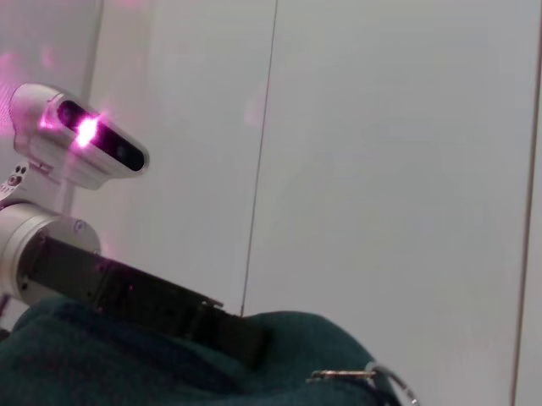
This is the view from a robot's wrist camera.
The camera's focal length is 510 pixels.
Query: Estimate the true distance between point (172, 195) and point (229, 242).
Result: 18.4 cm.
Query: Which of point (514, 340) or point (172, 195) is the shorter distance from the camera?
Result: Point (514, 340).
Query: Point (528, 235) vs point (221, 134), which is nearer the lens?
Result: Point (528, 235).
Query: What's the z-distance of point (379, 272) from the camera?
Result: 52.1 cm.
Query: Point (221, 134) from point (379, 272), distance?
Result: 35.3 cm.
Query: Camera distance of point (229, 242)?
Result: 71.5 cm.
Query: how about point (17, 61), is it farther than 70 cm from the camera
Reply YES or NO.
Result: YES.
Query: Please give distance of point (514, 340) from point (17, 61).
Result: 122.1 cm.
